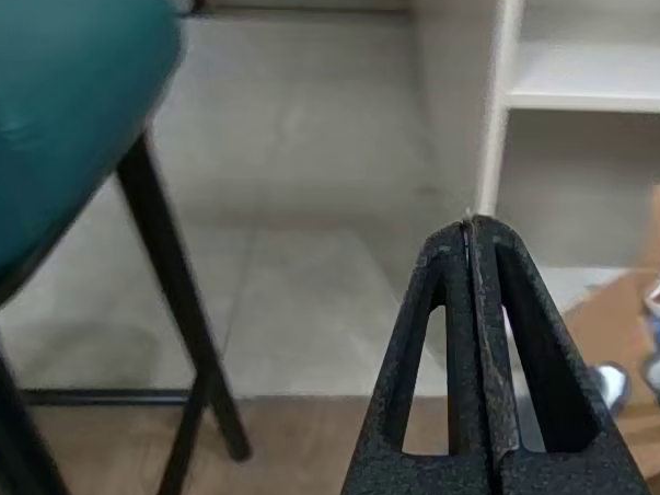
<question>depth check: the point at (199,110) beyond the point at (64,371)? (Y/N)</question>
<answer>Y</answer>
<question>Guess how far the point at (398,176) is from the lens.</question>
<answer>4.9 ft</answer>
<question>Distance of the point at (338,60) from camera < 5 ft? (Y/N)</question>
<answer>N</answer>
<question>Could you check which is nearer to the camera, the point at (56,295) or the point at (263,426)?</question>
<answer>the point at (263,426)</answer>
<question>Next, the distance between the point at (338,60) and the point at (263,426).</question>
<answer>4.4 ft</answer>
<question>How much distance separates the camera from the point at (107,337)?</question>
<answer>3.7 ft</answer>
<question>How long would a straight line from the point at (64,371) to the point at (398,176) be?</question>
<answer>2.5 ft</answer>
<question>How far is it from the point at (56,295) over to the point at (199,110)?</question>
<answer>2.4 ft</answer>
